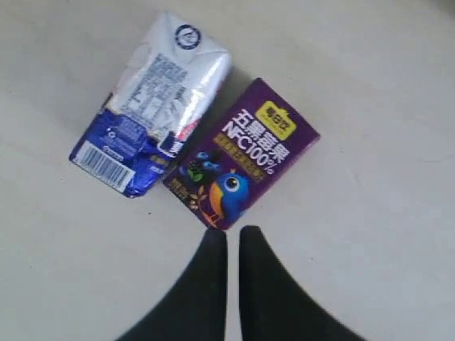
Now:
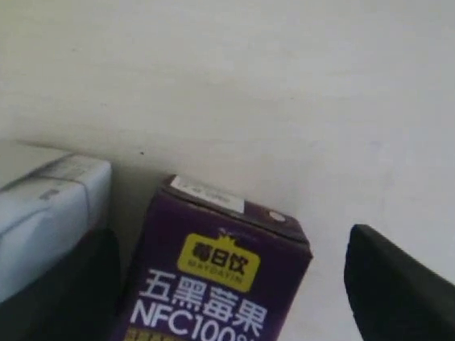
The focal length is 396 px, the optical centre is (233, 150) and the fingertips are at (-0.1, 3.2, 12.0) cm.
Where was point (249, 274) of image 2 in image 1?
[287, 132]
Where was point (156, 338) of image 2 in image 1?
[229, 144]
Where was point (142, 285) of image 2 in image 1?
[235, 115]
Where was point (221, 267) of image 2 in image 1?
[276, 124]
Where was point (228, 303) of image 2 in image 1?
[271, 142]
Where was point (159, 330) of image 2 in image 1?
[232, 141]
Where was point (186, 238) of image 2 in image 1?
[265, 102]
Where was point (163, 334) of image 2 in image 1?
[233, 144]
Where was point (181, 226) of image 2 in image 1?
[265, 96]
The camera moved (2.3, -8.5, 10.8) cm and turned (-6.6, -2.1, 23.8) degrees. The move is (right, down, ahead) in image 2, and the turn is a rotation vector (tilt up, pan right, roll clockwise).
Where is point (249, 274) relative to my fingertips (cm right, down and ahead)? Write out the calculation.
In image 1: (287, 132)
Lens distortion: small
Corrected for the turn = (287, 132) rotated by (6.6, 2.1, -23.8) degrees = (281, 63)
Disparity in y = 63 - 274 = -211 px
Pixels from centre = 63 - 150 = -87 px
Depth = (focal length * move down - pixels from centre * move ahead) / disparity = (396 * (-8.5) - (-87) * 10.8) / (-211) = (-3366 - (-939.6)) / (-211) = -2426.4 / (-211) = 11.5 cm
Right of the camera = (x - centre x) * depth / focal length = (249 - 233) * 11.5 / 396 = 0.5 cm
Down from the camera = (y - centre y) * depth / focal length = (274 - 150) * 11.5 / 396 = 3.6 cm
Offset = (right, down, depth) - fingertips = (0.5, 3.6, 11.5) - (-0.1, 3.2, 12.0) = (0.6, 0.4, -0.5) cm
Between the fingers? yes
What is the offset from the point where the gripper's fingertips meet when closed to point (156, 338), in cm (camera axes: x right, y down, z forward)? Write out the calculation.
In image 1: (229, 144)
Lens distortion: small
Corrected for the turn = (229, 144) rotated by (6.6, 2.1, -23.8) degrees = (232, 99)
Disparity in y = 99 - 338 = -239 px
Pixels from centre = 99 - 150 = -51 px
Depth = (focal length * move down - pixels from centre * move ahead) / disparity = (396 * (-8.5) - (-51) * 10.8) / (-239) = (-3366 - (-550.8)) / (-239) = -2815.2 / (-239) = 11.8 cm
Right of the camera = (x - centre x) * depth / focal length = (156 - 233) * 11.8 / 396 = -2.3 cm
Down from the camera = (y - centre y) * depth / focal length = (338 - 150) * 11.8 / 396 = 5.6 cm
Offset = (right, down, depth) - fingertips = (-2.3, 5.6, 11.8) - (-0.1, 3.2, 12.0) = (-2.2, 2.4, -0.2) cm
Between the fingers? no
